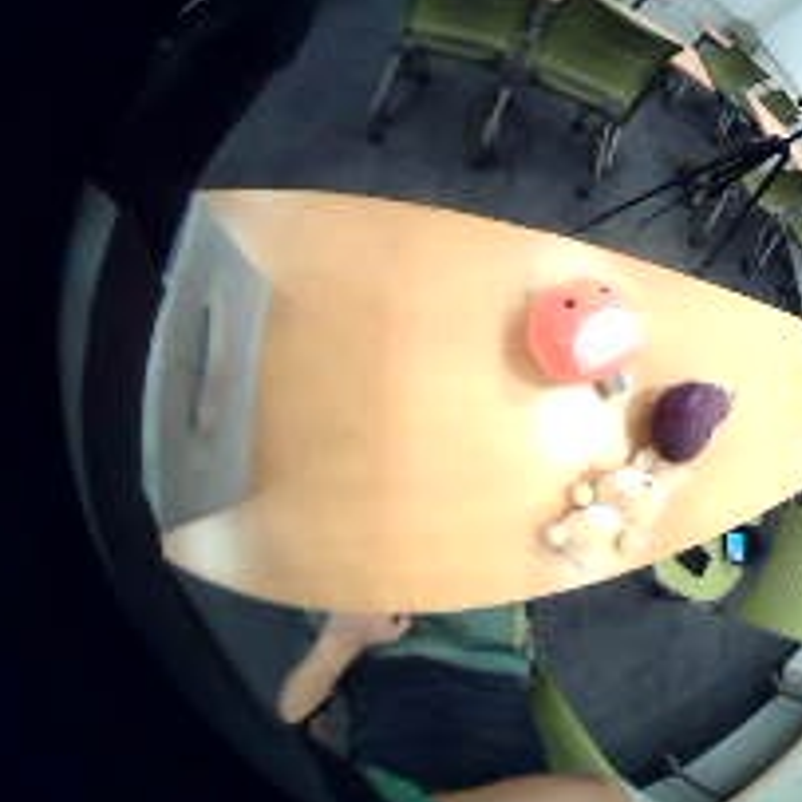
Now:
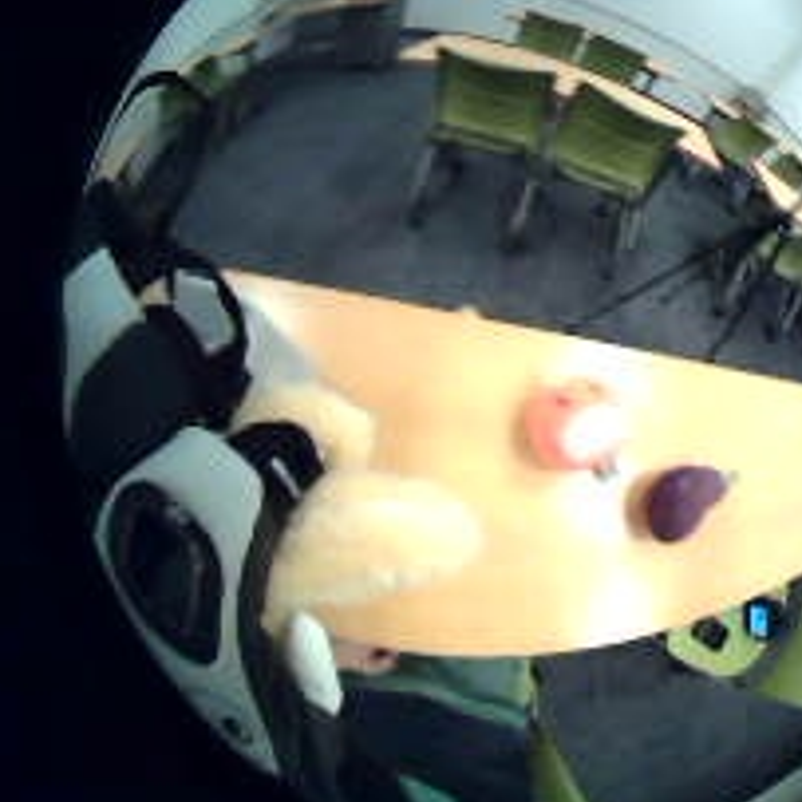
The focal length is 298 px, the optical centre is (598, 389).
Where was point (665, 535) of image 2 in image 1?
[673, 454]
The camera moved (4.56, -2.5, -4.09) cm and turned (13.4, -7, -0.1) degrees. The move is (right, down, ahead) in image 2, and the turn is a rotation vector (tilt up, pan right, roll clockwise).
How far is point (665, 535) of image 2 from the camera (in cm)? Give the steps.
In image 1: (673, 454)
Lens distortion: too large to triangulate
Depth by eye ≈ 33.7 cm
